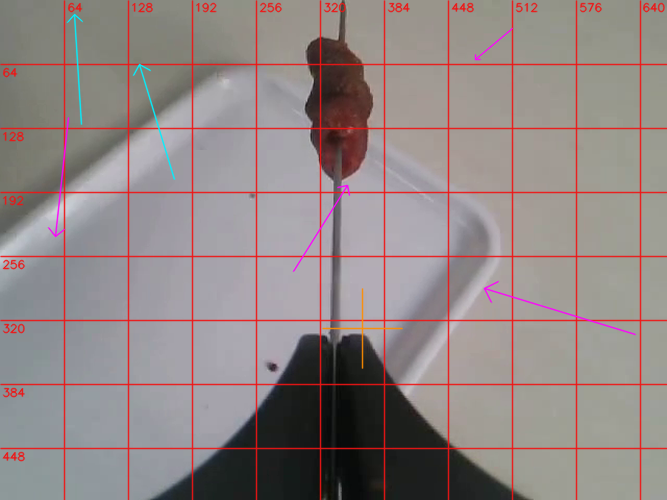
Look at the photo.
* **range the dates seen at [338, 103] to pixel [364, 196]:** 13.5 cm
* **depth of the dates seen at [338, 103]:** 13.8 cm
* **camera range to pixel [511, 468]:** 21.9 cm
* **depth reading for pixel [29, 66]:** 30.5 cm
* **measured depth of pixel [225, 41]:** 32.1 cm
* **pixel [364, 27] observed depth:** 33.1 cm
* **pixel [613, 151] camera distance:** 29.5 cm
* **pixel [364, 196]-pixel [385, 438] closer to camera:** pixel [385, 438]
